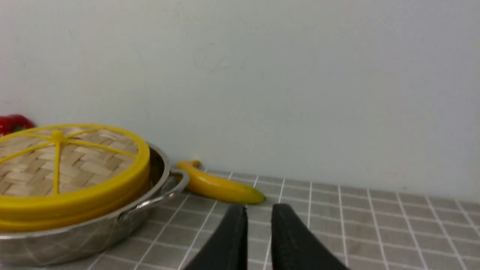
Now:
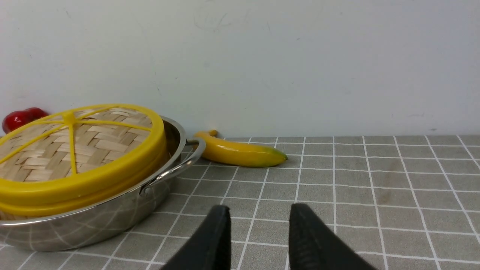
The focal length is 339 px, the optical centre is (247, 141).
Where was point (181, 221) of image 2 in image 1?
[154, 249]
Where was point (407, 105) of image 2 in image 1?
[382, 161]
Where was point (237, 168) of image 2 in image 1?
[215, 202]
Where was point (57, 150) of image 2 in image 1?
[41, 167]
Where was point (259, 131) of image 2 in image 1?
[241, 167]
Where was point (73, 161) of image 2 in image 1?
[55, 181]
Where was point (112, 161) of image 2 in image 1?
[95, 184]
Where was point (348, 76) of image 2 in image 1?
[330, 127]
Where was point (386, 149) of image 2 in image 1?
[359, 201]
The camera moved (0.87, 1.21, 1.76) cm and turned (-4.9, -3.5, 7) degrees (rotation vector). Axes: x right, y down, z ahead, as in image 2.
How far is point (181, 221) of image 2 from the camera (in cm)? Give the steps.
Match in image 1: (154, 249)
Lens distortion: small
With the camera's turn undone = (154, 249) rotated by (4.9, 3.5, -7) degrees = (189, 225)
Shift in x = 189 - 181 = 8 px, too small to triangulate
Estimated depth ~ 42.4 cm
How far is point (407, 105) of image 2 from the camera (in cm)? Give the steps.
Match in image 1: (382, 161)
Lens distortion: small
With the camera's turn undone = (382, 161) rotated by (4.9, 3.5, -7) degrees = (406, 114)
Shift in y = 114 - 105 = 9 px, too small to triangulate
Estimated depth ~ 55.2 cm
